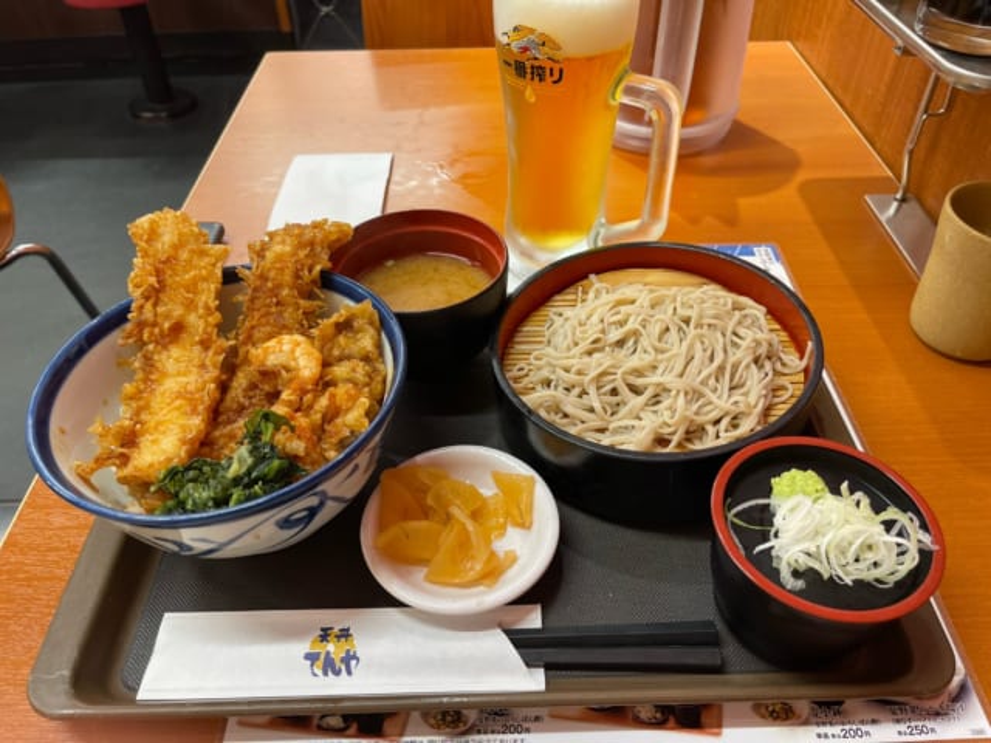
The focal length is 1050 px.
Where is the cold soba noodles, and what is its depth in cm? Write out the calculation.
Location: (655, 364)
Edges: (504, 361), (801, 370)
Size in the image = sqrt((801 - 504)^2 + (370 - 361)^2) = 297 px
True size: about 15.4 cm
Depth = focal length * true size / size in the image = 1050 * 15.4 / 297 = 54.4 cm
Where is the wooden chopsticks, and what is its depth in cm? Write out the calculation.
Location: (623, 646)
Edges: (513, 644), (719, 647)
Size in the image = sqrt((719 - 513)^2 + (647 - 644)^2) = 206 px
True size: about 8.8 cm
Depth = focal length * true size / size in the image = 1050 * 8.8 / 206 = 44.9 cm
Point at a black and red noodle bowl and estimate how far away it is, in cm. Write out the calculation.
Location: (643, 469)
Edges: (553, 485), (770, 274)
Size in the image = sqrt((770 - 553)^2 + (485 - 274)^2) = 303 px
True size: about 14.2 cm
Depth = focal length * true size / size in the image = 1050 * 14.2 / 303 = 49.2 cm
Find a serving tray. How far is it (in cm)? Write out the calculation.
Location: (338, 578)
Edges: (59, 609), (932, 609)
Size in the image = 932 - 59 = 873 px
True size: about 39.6 cm
Depth = focal length * true size / size in the image = 1050 * 39.6 / 873 = 47.6 cm
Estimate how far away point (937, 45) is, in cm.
54.4
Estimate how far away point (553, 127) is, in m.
0.591
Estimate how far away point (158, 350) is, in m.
0.509
